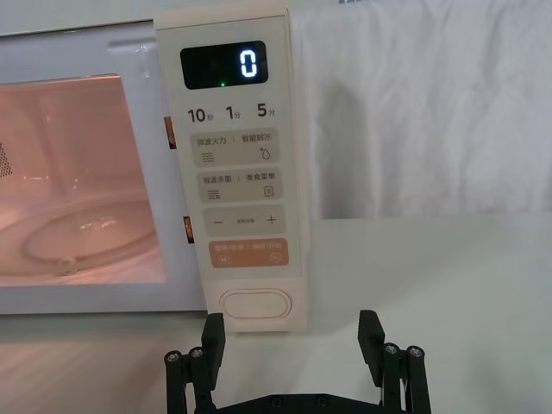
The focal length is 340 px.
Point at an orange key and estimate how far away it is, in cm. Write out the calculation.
Location: (248, 252)
Edge pixels: (210, 254), (288, 251)
Apparent span = √((288 − 210)² + (254 − 251)²) = 78 px
Physical span ≈ 5.9 cm
Distance from the camera = focal length × physical span ÷ apparent span = 340 × 5.9 ÷ 78 = 25.7 cm
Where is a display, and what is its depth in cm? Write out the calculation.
Location: (225, 65)
Edge pixels: (182, 69), (267, 61)
Apparent span = √((267 − 182)² + (69 − 61)²) = 85 px
Physical span ≈ 5.3 cm
Distance from the camera = focal length × physical span ÷ apparent span = 340 × 5.3 ÷ 85 = 21.2 cm
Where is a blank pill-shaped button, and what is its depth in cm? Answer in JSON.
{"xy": [256, 305], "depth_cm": 27.1}
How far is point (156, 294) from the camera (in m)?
0.297
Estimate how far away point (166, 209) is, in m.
0.245
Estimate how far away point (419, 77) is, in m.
0.500
